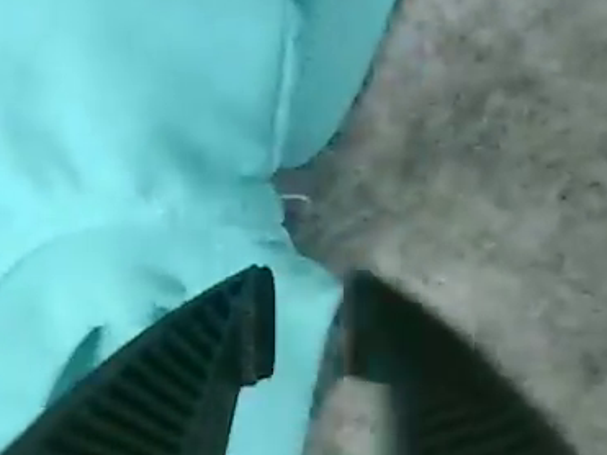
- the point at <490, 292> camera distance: 16.4 cm
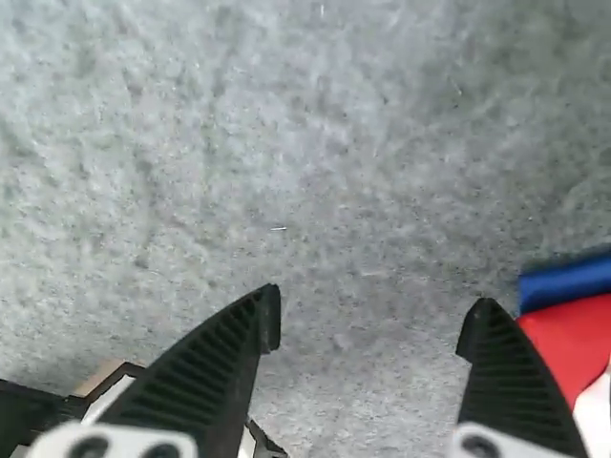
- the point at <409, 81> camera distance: 15.1 cm
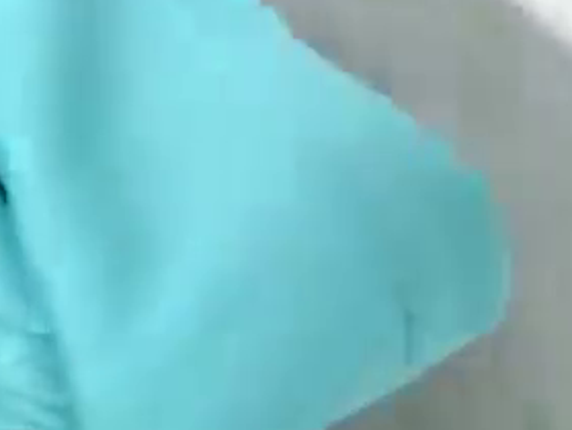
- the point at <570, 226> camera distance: 39.5 cm
